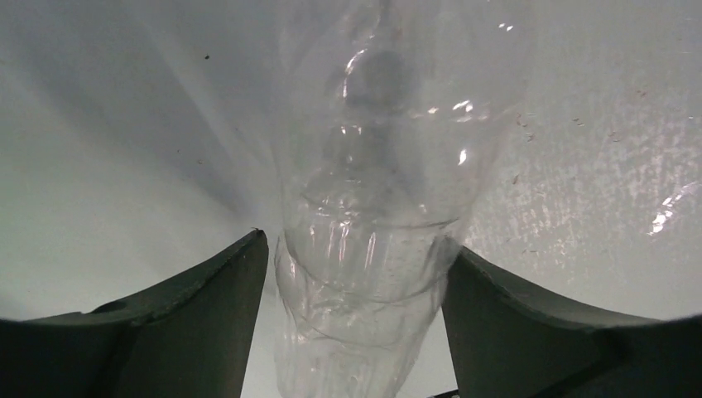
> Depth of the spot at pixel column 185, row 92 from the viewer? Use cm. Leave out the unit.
12.4
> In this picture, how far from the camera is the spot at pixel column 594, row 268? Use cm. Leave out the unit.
18.6
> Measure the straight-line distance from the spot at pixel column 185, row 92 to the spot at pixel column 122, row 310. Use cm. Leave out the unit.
7.8
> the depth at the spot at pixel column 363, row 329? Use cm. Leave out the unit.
18.5
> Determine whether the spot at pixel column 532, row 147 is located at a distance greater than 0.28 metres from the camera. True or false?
False
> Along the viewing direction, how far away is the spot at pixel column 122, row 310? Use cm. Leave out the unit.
7.6
